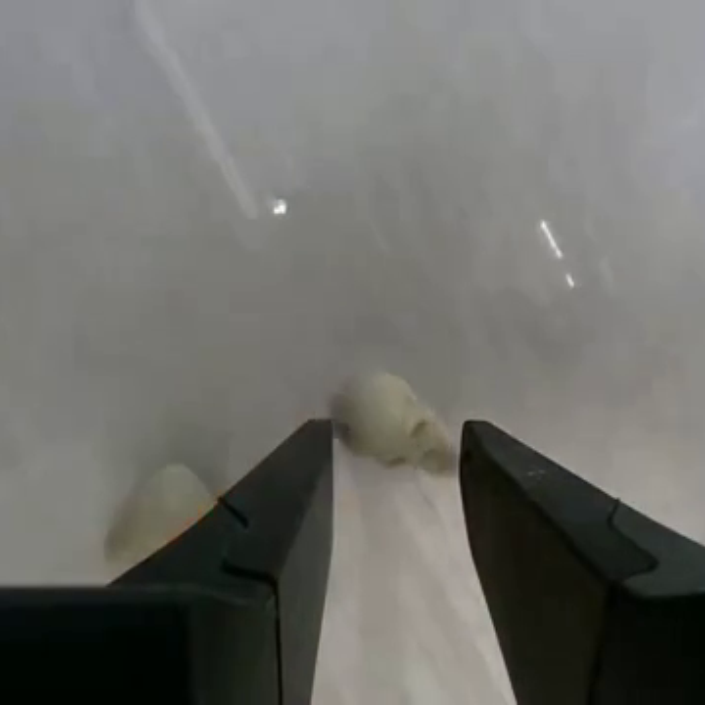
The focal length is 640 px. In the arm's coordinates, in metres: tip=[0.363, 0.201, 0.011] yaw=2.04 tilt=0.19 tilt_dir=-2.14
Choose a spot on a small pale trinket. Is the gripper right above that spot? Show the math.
Small pale trinket: pixel (384, 416)
Spot straight below the gripper: (411, 432)
Gap right in the picture ~ -0.005 m
Gap up in the picture ~ 0.003 m
Picture right, in the arm's axes = (cos(yaw), sin(yaw)) = (cos(2.04), sin(2.04)) = (-0.452, 0.892)
Picture up, in the arm's axes = (-sin(yaw), cos(yaw)) = (-0.892, -0.452)
Move = gap right * picture right + gap up * picture up = -0.005 * (-0.452, 0.892) + 0.003 * (-0.892, -0.452) = (0.000, -0.006) m
New position = tip + move = (0.363, 0.201) + (0.000, -0.006) = (0.363, 0.195) m
Distance to move = sqrt(0.000**2 + (-0.006)**2) = 0.006 m
Lined up (within 0.02 m)? 0.006 < 0.02, so yes
